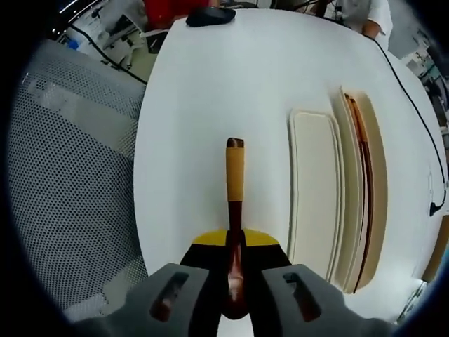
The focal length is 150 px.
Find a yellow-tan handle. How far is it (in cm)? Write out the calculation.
Location: (236, 145)
Endpoints: (235, 138), (235, 201)
Span in the image = 201 - 138 = 63 px
Actual span: about 5.4 cm
Depth = focal length * actual span / span in the image = 150 * 5.4 / 63 = 12.9 cm
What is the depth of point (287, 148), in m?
0.13
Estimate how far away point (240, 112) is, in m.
0.14
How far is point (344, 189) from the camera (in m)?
0.12
